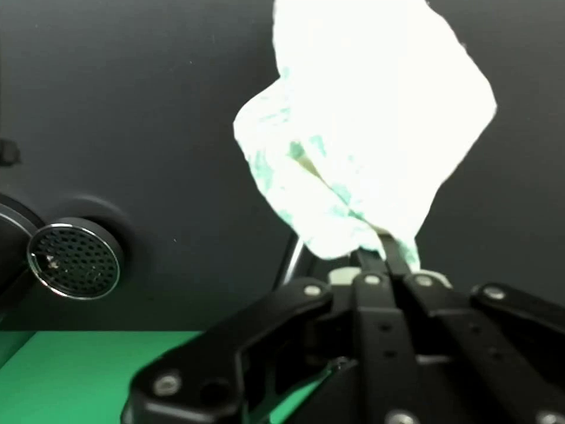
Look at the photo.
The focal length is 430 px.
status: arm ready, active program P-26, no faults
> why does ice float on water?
ice is less dense than liquid water, so it floats.
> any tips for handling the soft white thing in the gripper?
pinch it firmly by a bunched-up part so it doesn't slip out of the jaws.
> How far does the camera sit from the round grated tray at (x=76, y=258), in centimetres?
43.4 centimetres
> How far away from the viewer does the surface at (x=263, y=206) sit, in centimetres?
43.0 centimetres
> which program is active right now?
the active program is P-26.
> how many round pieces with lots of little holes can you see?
there's just one, over on the left.
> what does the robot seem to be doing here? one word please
wiping
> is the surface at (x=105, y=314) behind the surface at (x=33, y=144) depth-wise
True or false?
true
